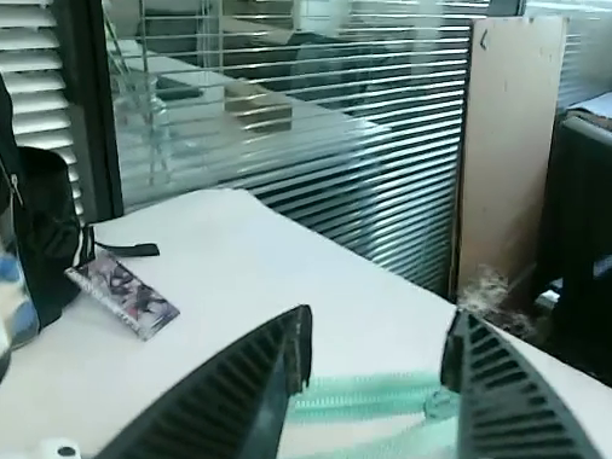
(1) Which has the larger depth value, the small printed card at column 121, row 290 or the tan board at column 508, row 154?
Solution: tan board
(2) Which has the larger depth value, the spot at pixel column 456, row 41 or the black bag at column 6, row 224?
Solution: spot at pixel column 456, row 41
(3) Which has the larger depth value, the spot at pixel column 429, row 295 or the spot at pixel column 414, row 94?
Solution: spot at pixel column 414, row 94
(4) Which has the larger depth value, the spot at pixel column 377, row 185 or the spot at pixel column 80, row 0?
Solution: spot at pixel column 377, row 185
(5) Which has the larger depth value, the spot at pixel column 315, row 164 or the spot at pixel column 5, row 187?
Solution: spot at pixel column 315, row 164
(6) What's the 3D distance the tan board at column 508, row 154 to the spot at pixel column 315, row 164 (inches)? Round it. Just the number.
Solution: 21
